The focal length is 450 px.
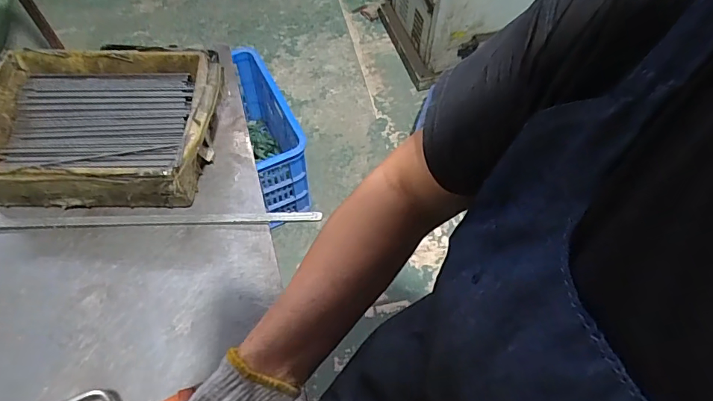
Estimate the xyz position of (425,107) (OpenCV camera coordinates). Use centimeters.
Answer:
(22.0, -30.2, 145.8)

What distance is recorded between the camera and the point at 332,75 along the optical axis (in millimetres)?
1557

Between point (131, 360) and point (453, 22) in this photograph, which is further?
point (453, 22)

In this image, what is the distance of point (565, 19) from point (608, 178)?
0.088 metres

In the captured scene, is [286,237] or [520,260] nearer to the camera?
[520,260]

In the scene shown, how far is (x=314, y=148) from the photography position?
55.01 inches

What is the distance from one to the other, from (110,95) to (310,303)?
1.175ft

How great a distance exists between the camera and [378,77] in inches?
61.36

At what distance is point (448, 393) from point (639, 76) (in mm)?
211

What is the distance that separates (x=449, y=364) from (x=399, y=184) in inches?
5.34

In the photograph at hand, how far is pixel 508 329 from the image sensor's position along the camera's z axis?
0.828 ft

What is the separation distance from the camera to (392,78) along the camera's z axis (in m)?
1.552

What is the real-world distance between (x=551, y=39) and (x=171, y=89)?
0.420 m

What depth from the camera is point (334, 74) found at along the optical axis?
155.9 centimetres

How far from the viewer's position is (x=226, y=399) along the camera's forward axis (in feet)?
1.020

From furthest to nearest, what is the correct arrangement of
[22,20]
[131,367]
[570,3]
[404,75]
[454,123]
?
[22,20], [404,75], [131,367], [454,123], [570,3]

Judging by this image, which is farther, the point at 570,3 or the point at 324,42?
the point at 324,42

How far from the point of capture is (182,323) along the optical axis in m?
0.429

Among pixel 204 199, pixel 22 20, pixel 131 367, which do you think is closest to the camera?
pixel 131 367

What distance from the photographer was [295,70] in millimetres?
1560

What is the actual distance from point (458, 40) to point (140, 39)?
1231mm

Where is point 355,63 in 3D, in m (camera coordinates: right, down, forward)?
(-0.008, -0.490, 1.578)

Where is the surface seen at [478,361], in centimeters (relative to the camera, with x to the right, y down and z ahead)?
(7.0, 9.2, 27.0)
